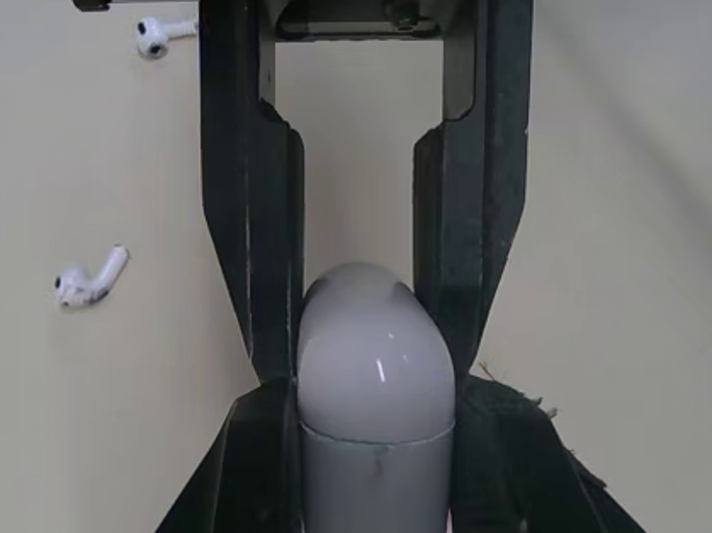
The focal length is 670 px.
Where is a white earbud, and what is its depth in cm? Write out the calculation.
Location: (73, 287)
Edge pixels: (57, 295), (125, 265)
Apparent size = √((125 − 57)² + (295 − 265)²) = 74 px
Physical size ≈ 2.7 cm
Depth = focal length × physical size ÷ apparent size = 670 × 2.7 ÷ 74 = 24.4 cm
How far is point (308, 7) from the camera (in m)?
0.122
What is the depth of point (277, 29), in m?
0.127
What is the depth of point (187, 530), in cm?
6.8
